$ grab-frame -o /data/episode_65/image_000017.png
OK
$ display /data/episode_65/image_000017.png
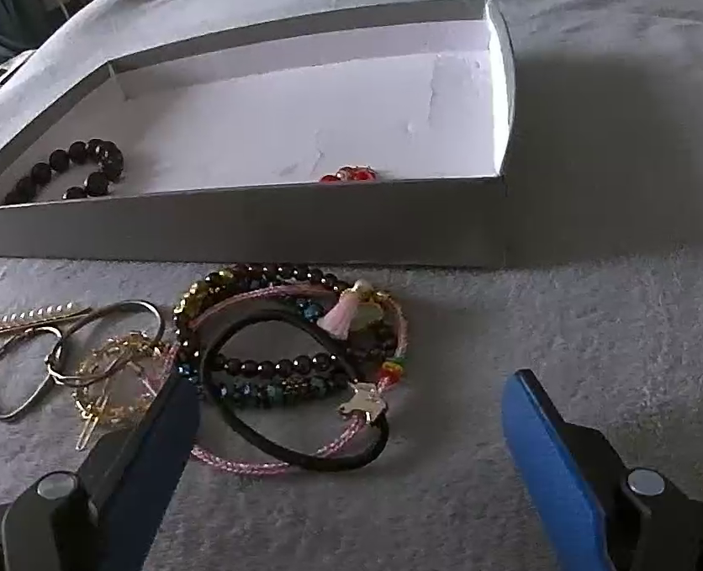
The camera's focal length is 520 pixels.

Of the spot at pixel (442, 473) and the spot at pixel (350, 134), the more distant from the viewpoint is the spot at pixel (350, 134).
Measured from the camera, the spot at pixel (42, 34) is 169 centimeters away.
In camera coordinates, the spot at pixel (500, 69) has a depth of 22 centimeters.
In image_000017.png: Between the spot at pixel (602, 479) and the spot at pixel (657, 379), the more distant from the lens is the spot at pixel (657, 379).
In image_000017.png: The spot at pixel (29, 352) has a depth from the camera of 18 centimeters.
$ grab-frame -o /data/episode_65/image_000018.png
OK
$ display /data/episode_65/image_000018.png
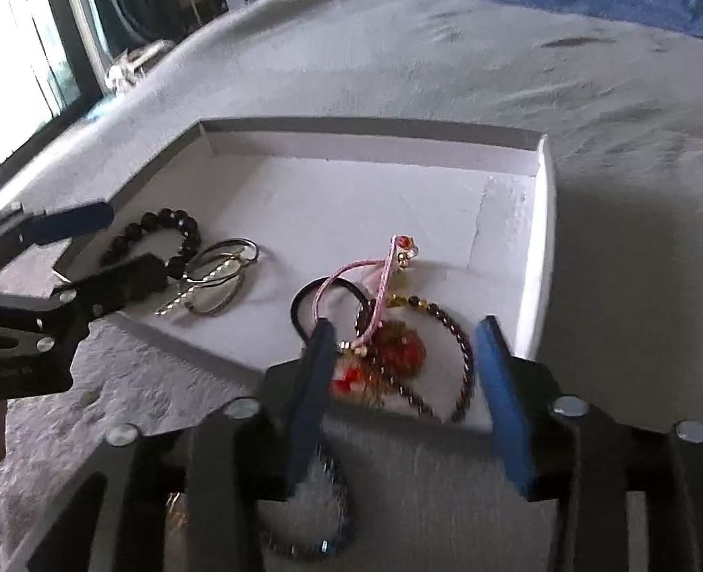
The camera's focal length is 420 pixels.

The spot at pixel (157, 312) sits 24 centimeters from the camera.
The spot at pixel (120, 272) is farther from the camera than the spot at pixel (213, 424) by 8 centimeters.
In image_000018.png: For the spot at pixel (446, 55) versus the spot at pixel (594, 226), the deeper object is the spot at pixel (446, 55).
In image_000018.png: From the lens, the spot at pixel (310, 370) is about 10 centimeters away.
